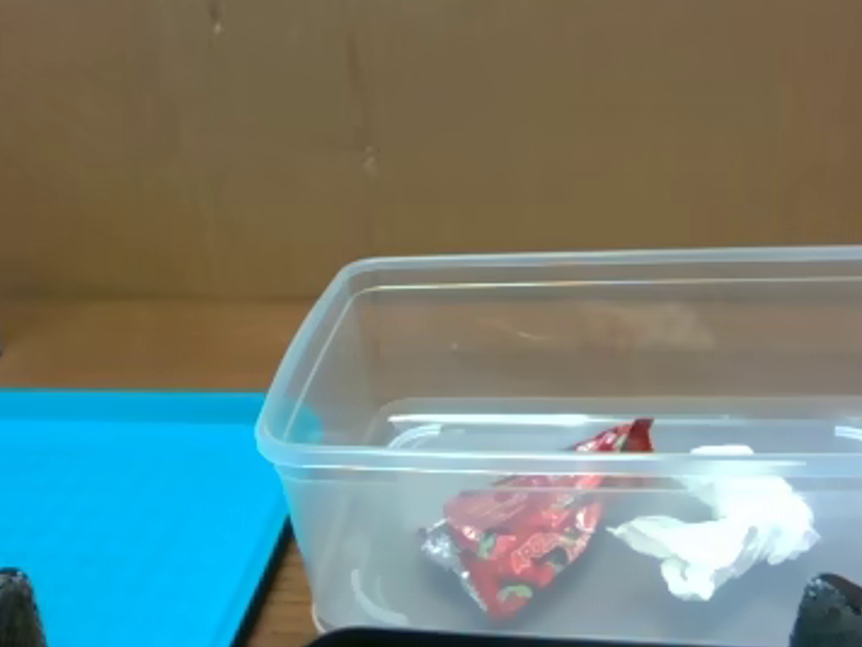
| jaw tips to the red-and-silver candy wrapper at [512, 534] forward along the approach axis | 15.3 cm |
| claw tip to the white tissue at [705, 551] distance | 21.1 cm |
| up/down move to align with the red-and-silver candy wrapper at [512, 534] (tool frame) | 11.2 cm down |
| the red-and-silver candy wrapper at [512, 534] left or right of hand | right |
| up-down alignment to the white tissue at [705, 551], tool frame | 11.4 cm down |
